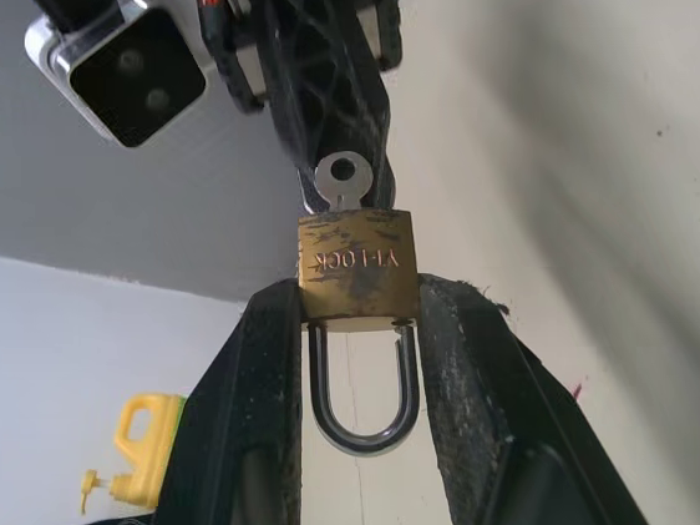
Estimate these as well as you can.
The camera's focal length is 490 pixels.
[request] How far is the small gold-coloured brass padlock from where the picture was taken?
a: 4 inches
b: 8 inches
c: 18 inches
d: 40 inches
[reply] a: 4 inches
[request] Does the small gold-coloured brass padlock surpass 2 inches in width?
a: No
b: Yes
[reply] a: No
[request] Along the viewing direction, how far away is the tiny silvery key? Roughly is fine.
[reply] 5 inches
